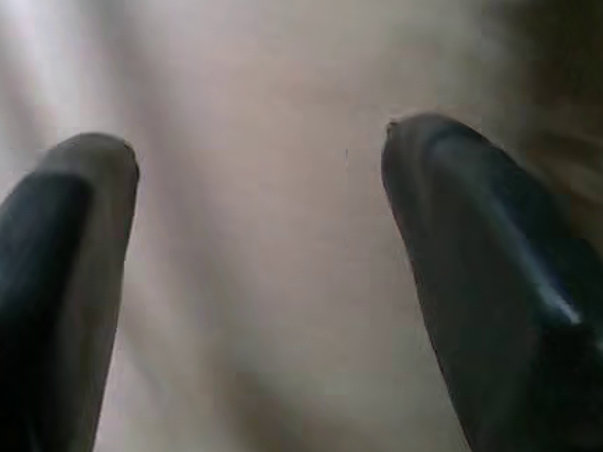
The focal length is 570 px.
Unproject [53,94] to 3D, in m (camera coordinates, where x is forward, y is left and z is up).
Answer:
(0.137, 0.062, 0.033)

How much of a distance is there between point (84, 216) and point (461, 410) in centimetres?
5.3

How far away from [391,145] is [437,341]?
37 mm

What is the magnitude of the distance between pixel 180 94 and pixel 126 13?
0.029 metres

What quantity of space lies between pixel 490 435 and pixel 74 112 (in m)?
0.116

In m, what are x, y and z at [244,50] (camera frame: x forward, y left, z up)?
(0.150, 0.015, 0.047)

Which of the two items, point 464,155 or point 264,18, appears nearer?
point 464,155

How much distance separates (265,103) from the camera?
146 millimetres

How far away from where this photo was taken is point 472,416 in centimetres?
7.2

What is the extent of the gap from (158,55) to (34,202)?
9.4 cm

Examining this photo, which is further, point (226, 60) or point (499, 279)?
point (226, 60)

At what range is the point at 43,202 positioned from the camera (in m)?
0.063

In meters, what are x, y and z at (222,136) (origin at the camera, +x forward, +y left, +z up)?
(0.142, 0.020, 0.023)

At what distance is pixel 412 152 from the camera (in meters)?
0.086

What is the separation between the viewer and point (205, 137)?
0.141 meters

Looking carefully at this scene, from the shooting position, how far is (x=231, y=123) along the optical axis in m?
0.143

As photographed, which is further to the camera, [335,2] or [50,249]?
[335,2]

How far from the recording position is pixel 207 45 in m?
0.149

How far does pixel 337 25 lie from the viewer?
0.508 feet

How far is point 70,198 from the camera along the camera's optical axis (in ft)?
0.212

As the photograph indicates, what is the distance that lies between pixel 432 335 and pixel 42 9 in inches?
5.15
